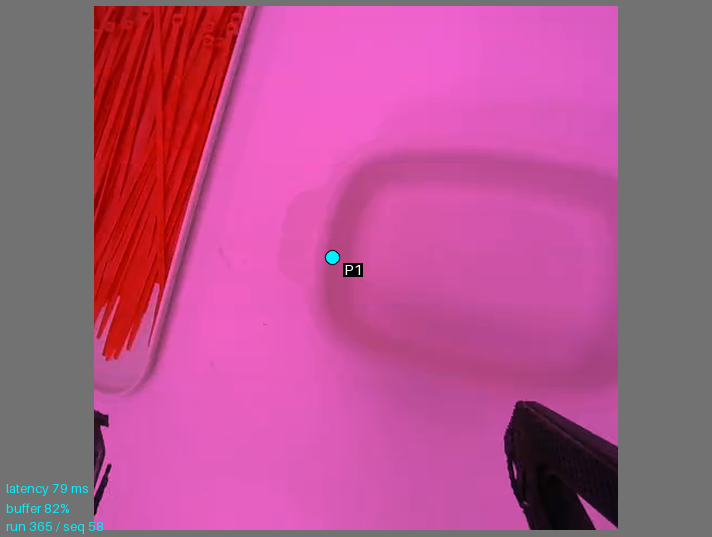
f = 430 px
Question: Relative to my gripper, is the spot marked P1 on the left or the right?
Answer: That's right.

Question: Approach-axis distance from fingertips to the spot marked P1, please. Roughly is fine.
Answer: I'd say 189 millimetres.

